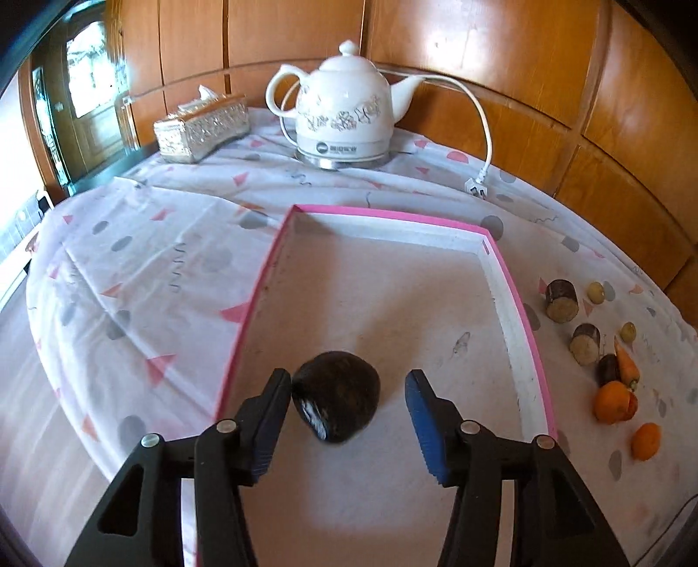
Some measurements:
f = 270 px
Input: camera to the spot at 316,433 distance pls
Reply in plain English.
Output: Relative to the camera, the spot at 316,433 sits at a depth of 4.7 inches.
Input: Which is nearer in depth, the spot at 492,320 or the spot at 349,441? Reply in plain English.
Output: Comparing the spot at 492,320 with the spot at 349,441, the nearer to the camera is the spot at 349,441.
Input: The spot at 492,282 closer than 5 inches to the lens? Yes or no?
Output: No.
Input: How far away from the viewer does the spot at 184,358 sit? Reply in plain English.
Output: The range from the camera to the spot at 184,358 is 6.3 inches.
